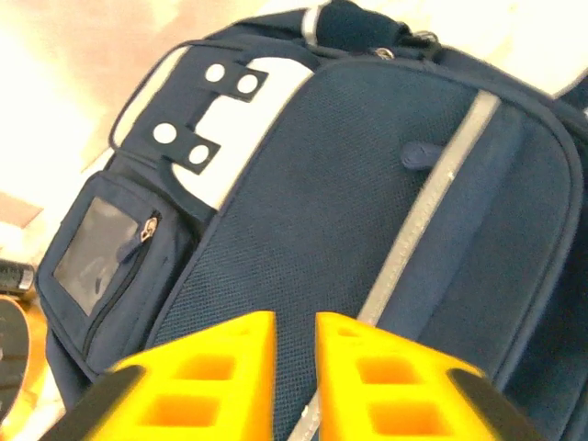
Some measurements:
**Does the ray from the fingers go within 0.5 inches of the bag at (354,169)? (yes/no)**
No

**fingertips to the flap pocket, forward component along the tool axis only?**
About 5.6 inches

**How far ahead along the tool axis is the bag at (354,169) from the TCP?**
About 4.1 inches

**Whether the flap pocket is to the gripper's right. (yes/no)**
No

